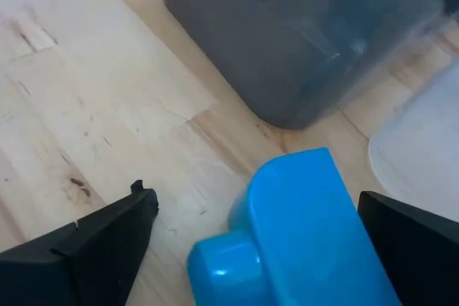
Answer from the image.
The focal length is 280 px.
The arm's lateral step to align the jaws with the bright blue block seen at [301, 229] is 0.4 inches right.
